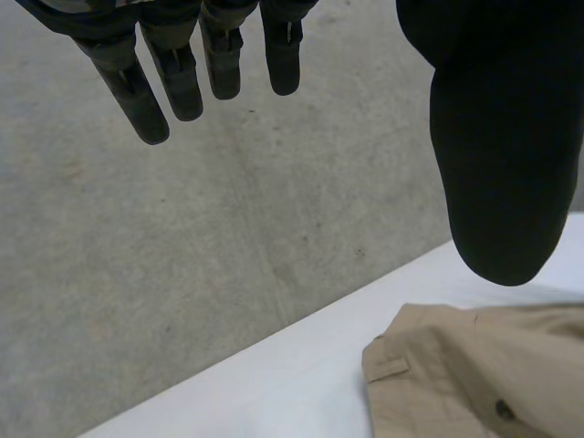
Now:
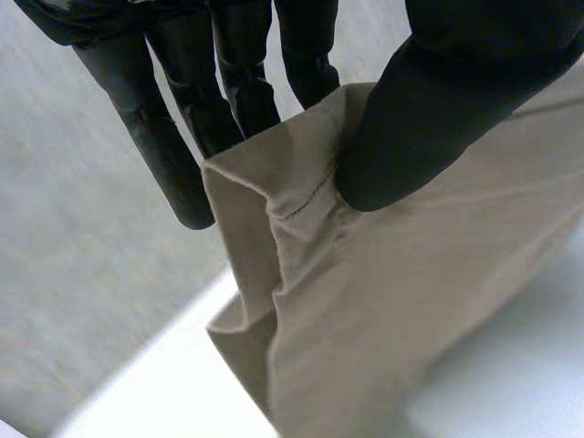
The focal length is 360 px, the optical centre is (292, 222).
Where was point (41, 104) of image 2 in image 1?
[110, 128]
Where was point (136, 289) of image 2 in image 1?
[127, 342]
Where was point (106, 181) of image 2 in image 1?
[142, 219]
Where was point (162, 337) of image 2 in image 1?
[134, 405]
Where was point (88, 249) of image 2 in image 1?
[96, 284]
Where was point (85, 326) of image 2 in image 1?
[57, 367]
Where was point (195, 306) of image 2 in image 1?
[182, 380]
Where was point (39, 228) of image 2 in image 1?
[56, 248]
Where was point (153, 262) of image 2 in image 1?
[157, 318]
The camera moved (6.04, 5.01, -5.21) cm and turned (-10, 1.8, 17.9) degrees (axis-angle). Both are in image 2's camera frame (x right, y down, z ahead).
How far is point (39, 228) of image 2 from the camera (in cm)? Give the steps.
In image 1: (56, 248)
Lens distortion: small
With the camera's turn undone = (56, 248) rotated by (10, -1.8, -17.9) degrees = (53, 260)
Disparity in y = 260 - 228 = 32 px
Pixels from centre = 260 - 222 = 38 px
Depth = (focal length * move down - pixels from centre * move ahead) / disparity = (360 * 5.01 - 38 * (-5.21)) / 32 = (1803.6 - (-197.98)) / 32 = 2001.58 / 32 = 62.5 cm
